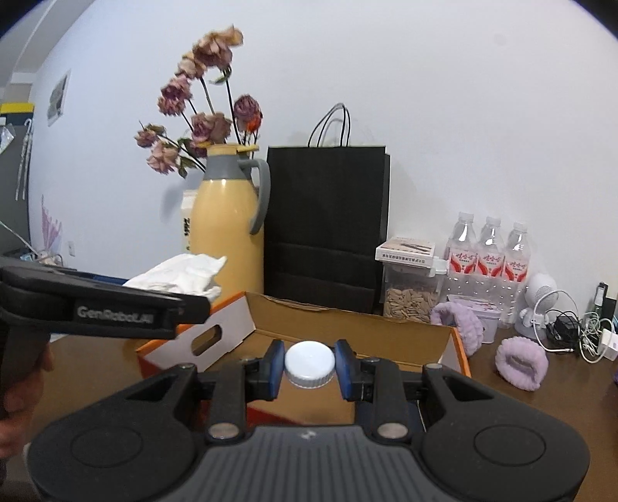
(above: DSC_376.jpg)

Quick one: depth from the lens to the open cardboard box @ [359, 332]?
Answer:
398mm
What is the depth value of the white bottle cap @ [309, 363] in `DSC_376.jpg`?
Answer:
113mm
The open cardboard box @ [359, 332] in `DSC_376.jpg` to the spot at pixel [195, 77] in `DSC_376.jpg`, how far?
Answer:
595mm
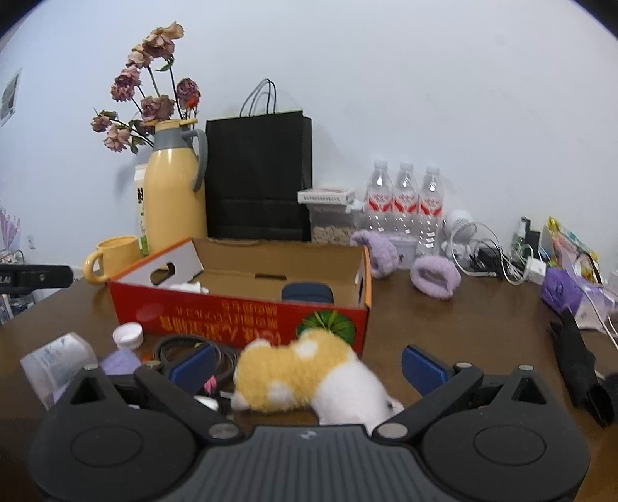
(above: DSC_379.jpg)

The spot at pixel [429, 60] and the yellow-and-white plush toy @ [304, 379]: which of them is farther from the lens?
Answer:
the spot at pixel [429, 60]
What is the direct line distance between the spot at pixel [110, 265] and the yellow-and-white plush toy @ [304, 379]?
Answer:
459mm
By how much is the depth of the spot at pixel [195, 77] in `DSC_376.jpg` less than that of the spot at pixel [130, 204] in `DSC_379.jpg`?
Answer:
345mm
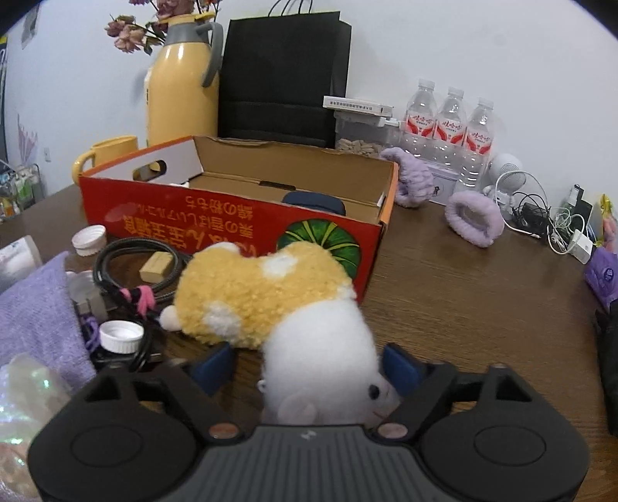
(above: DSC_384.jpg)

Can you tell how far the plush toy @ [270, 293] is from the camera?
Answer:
137mm
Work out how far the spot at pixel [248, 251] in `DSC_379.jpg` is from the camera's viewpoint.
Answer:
496mm
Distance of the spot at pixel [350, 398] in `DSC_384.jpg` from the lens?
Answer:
96mm
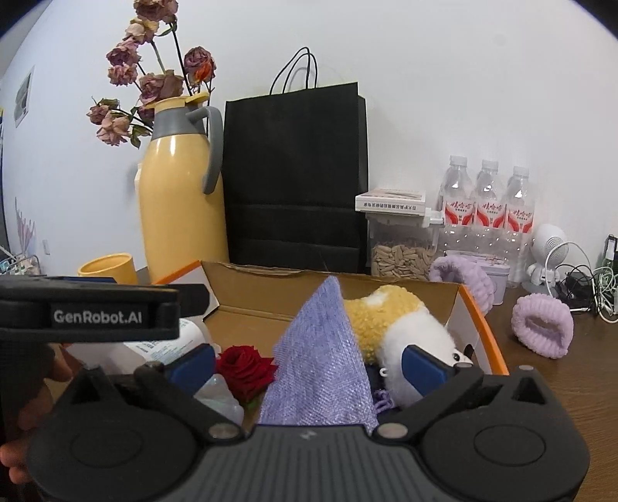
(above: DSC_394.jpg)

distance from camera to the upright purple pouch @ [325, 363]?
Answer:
181mm
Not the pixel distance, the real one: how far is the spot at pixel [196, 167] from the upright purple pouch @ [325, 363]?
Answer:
319mm
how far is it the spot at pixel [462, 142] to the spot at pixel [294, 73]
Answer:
349mm
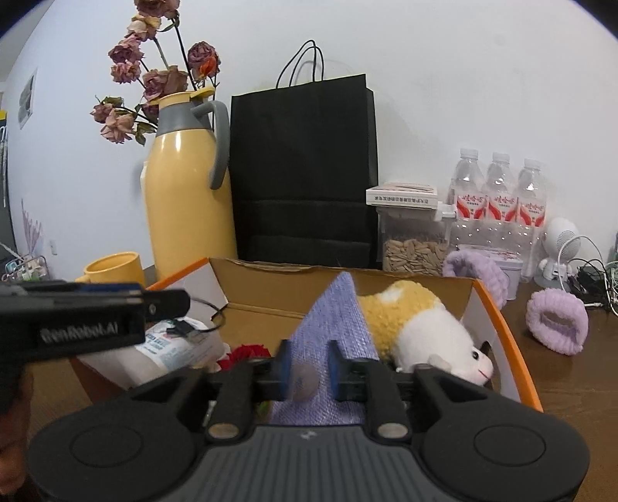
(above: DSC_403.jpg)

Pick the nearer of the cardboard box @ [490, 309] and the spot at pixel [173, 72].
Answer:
the cardboard box @ [490, 309]
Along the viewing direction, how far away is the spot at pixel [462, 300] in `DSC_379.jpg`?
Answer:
437mm
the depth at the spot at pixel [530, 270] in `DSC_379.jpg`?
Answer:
519mm
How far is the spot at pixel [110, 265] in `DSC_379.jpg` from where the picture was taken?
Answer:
451mm
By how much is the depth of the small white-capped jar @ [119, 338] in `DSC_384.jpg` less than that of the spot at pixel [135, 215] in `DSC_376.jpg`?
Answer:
760mm
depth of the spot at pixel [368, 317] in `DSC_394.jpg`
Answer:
209mm
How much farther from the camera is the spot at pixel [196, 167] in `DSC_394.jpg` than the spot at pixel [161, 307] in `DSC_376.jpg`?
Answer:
245mm
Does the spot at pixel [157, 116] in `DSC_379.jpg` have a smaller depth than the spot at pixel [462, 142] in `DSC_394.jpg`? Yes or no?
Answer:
no
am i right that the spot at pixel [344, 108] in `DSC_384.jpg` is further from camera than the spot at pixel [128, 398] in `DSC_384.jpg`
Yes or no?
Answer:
yes
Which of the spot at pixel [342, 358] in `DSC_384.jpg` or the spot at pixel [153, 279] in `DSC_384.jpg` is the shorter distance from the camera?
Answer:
the spot at pixel [342, 358] in `DSC_384.jpg`
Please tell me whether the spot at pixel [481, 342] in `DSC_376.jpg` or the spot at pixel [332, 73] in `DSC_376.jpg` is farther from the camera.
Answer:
the spot at pixel [332, 73] in `DSC_376.jpg`
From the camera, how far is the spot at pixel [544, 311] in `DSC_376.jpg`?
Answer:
445mm
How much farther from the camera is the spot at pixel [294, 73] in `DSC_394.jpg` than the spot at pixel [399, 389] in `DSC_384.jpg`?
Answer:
361mm
